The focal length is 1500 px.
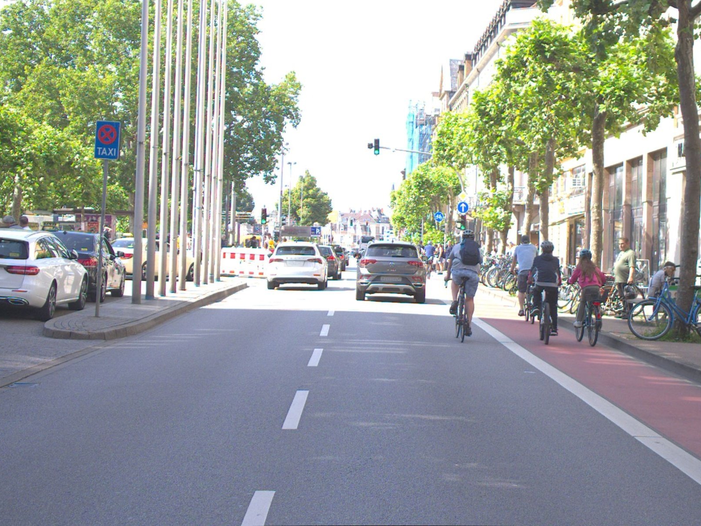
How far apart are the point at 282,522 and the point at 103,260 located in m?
22.6

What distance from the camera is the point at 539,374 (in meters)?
18.3

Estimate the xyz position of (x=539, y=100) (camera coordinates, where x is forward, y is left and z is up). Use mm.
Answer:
(33574, -4238, 3620)

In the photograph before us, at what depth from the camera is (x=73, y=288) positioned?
85.6 ft

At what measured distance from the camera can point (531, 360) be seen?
20765 mm

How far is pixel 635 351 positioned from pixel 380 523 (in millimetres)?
15498

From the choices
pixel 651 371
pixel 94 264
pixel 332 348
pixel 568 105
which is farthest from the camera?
pixel 568 105

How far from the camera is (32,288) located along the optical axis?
24.5 m

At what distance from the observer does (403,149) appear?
76.7 m

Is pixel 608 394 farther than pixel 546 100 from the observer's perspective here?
No

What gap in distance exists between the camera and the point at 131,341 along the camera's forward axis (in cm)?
2290

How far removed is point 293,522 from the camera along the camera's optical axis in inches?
326

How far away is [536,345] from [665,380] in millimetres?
5828

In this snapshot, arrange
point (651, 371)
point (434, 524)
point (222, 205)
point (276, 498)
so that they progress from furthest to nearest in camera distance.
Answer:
point (222, 205), point (651, 371), point (276, 498), point (434, 524)

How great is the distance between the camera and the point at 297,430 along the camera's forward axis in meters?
12.2

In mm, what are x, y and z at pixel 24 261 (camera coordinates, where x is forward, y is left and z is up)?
(24486, 5294, 16)

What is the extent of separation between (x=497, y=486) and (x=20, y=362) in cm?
971

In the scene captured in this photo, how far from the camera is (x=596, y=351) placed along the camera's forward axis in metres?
23.4

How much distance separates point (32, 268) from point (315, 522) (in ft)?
55.6

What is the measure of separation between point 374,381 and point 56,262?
993 centimetres

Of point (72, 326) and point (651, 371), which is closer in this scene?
point (651, 371)

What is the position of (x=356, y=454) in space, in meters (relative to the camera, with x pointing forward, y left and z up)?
(10.84, -0.04, -1.37)
